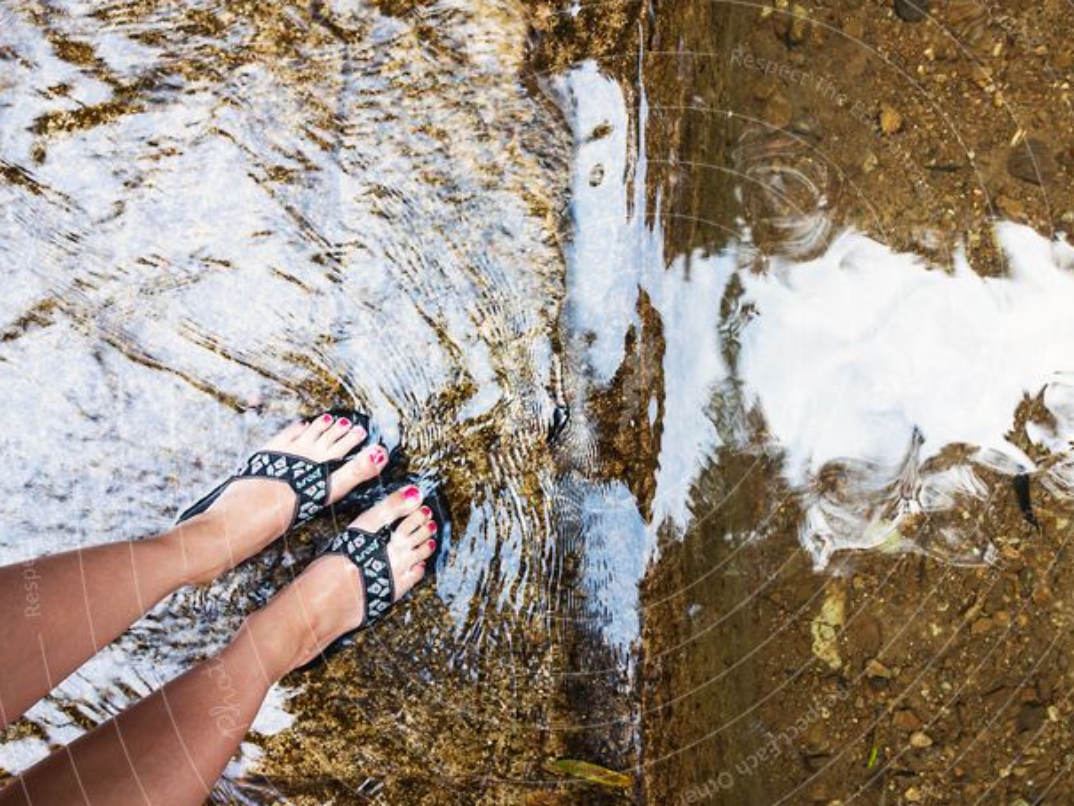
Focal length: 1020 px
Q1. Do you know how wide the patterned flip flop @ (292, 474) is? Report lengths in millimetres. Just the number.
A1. 75

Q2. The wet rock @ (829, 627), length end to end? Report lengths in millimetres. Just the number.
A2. 85

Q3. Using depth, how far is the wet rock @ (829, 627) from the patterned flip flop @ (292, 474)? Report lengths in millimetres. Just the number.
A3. 581

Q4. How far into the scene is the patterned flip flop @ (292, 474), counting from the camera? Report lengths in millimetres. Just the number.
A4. 1067

